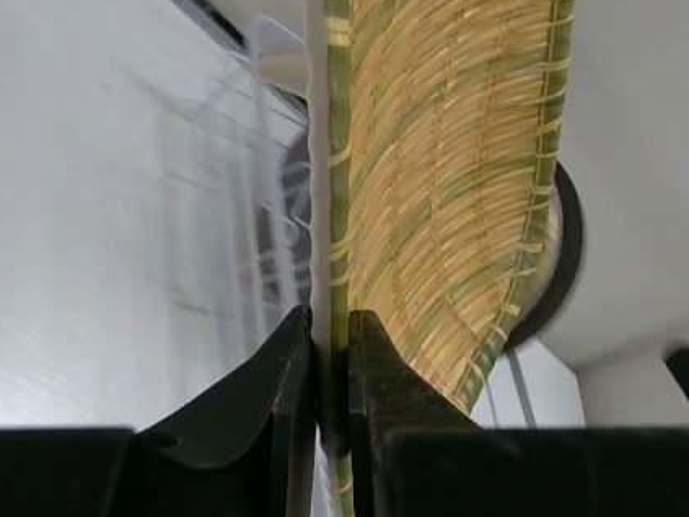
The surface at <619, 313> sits 1017 millimeters from the camera.
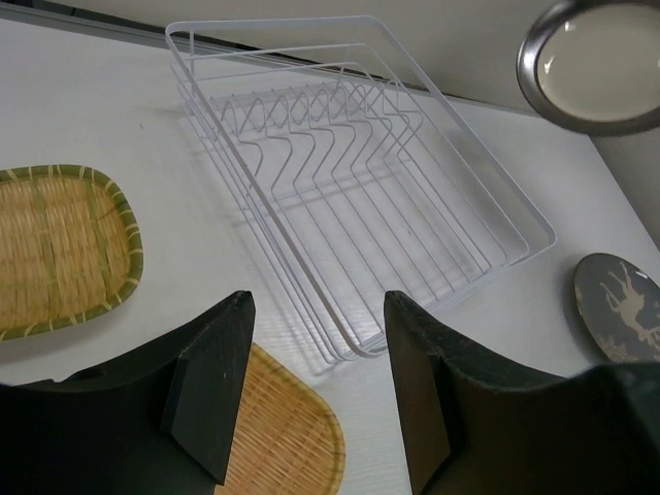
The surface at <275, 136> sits 550 millimeters from the camera.
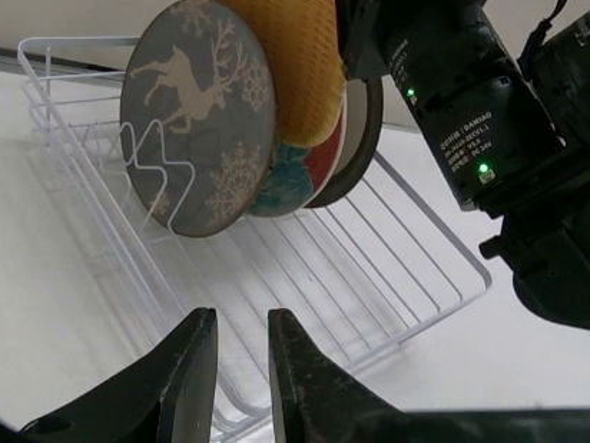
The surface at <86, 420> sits 72 millimeters from the camera.
